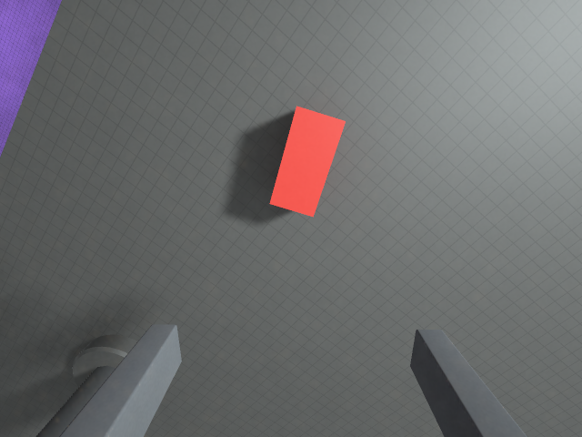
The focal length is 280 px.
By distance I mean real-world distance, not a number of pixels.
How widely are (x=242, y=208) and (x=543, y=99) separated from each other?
0.783ft

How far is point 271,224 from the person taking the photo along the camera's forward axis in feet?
0.812

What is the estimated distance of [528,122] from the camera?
0.206 meters

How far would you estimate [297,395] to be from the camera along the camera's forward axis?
1.030ft

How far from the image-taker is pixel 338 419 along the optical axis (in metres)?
0.321

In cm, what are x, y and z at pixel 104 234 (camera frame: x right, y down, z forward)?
(-17.6, 1.5, 26.4)

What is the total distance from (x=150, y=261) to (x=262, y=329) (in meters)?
0.129

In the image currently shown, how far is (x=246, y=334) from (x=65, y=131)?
0.246m

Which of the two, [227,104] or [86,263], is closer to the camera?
[227,104]

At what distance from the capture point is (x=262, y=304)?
0.908ft

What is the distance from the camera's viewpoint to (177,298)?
282 mm

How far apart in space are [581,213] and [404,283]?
14.7cm

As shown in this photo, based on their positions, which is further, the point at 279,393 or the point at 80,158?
the point at 279,393

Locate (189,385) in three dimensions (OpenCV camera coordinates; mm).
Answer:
(-116, 191, 321)

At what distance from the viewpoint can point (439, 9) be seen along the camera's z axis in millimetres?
187

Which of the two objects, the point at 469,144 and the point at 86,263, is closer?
the point at 469,144

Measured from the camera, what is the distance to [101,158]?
0.785 feet
